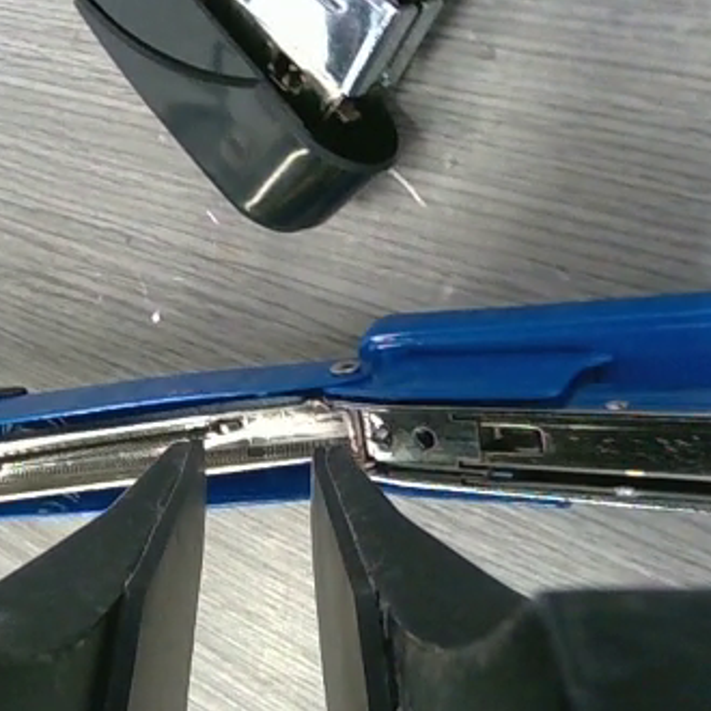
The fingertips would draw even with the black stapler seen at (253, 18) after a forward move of 5.7 centimetres.
